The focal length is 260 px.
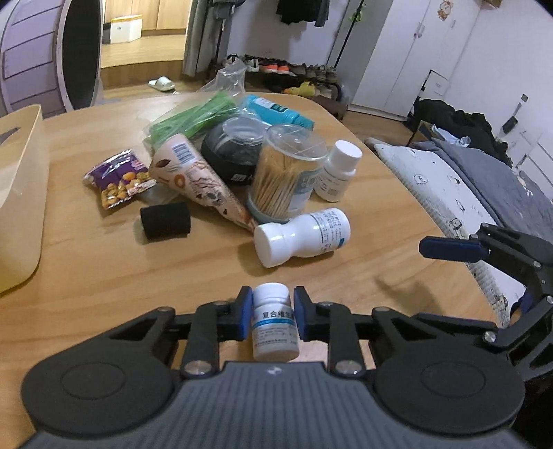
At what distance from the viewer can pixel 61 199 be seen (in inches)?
7.25

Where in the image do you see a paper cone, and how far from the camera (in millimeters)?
(197, 180), 194 millimeters

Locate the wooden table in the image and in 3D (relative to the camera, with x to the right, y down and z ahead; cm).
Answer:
(104, 276), at (-12.4, 3.3, 15.6)

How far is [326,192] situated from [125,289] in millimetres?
204

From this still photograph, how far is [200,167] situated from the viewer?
0.196 m

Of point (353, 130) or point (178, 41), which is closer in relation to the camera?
point (353, 130)

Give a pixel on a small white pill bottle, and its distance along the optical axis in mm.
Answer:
[275,321], 131 mm

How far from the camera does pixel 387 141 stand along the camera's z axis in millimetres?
1758

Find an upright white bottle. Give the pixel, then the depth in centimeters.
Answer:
(337, 171), 23.8 centimeters

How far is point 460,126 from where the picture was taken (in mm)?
1039

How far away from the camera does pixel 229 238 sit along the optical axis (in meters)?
0.206

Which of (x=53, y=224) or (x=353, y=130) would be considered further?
(x=353, y=130)

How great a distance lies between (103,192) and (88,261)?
0.202ft

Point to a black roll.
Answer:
[166,221]

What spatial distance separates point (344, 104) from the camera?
1899 mm

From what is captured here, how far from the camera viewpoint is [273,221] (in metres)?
0.207

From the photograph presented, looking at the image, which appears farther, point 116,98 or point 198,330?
point 116,98

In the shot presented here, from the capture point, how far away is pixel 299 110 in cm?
40.6

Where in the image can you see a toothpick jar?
(287, 174)

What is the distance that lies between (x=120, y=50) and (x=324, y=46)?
191.4 cm

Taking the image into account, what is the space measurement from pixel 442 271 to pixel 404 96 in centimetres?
235.4

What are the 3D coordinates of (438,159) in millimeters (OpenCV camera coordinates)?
(511, -224, 658)

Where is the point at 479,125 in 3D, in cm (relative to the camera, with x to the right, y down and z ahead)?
(116.1, -60.0, 100.6)
